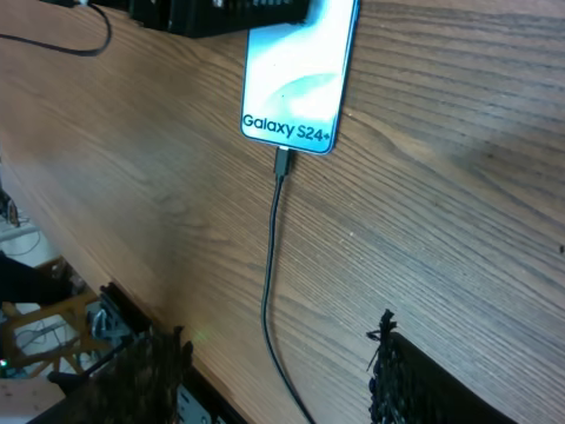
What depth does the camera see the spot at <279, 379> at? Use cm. About 38.2 cm.
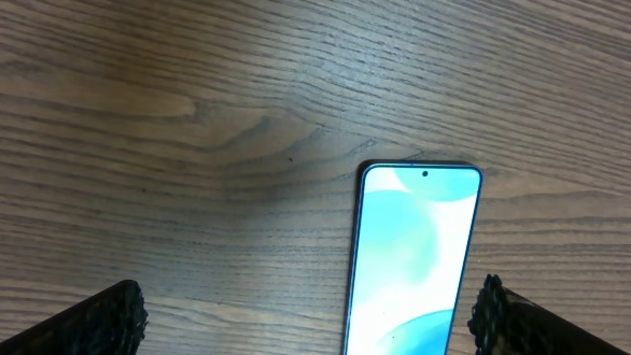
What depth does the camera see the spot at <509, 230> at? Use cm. About 23.4 cm.
